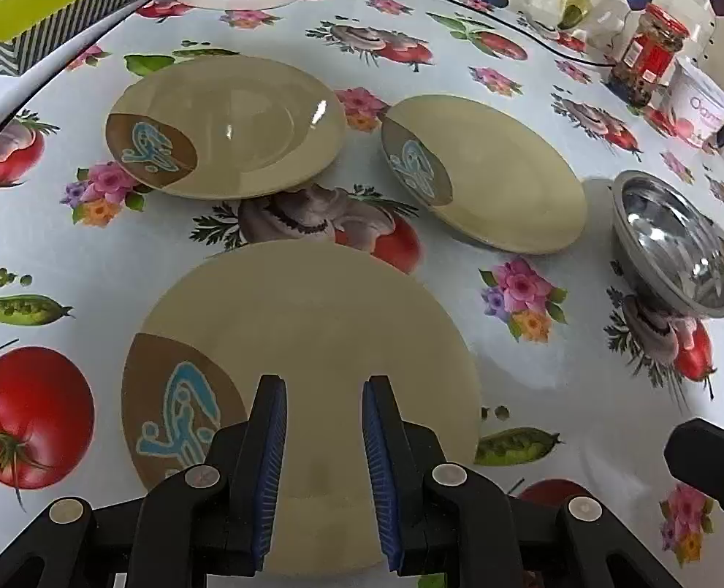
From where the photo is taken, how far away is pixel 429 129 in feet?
0.954

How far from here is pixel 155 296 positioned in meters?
0.196

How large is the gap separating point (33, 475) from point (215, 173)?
179 millimetres

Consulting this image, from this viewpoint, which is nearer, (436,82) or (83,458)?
(83,458)

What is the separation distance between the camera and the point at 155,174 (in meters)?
0.213

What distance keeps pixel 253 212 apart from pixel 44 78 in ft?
0.865

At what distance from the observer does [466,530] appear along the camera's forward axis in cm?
6.6

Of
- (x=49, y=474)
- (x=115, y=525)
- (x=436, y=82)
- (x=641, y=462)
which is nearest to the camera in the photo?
(x=115, y=525)

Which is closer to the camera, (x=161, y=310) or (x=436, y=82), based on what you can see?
(x=161, y=310)

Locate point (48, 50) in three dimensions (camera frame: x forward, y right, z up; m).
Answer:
(0.285, -0.276, 0.219)

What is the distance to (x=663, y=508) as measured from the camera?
19.0cm

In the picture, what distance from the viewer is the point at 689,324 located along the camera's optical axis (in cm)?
27.1

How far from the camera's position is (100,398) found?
0.164 m

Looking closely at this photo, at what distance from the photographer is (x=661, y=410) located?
0.224m

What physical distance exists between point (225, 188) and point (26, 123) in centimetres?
17.3

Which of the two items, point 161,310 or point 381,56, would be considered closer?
point 161,310

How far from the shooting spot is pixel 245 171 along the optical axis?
237mm

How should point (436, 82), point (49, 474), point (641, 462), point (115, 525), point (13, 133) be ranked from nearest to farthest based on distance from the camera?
1. point (115, 525)
2. point (49, 474)
3. point (641, 462)
4. point (13, 133)
5. point (436, 82)

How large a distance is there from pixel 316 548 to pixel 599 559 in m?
0.118

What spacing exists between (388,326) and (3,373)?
0.602ft

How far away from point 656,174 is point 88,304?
49.1 centimetres

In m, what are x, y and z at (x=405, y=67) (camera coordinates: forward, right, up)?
(0.359, 0.042, 0.198)

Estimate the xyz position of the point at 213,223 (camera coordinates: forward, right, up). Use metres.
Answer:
(0.225, -0.078, 0.037)
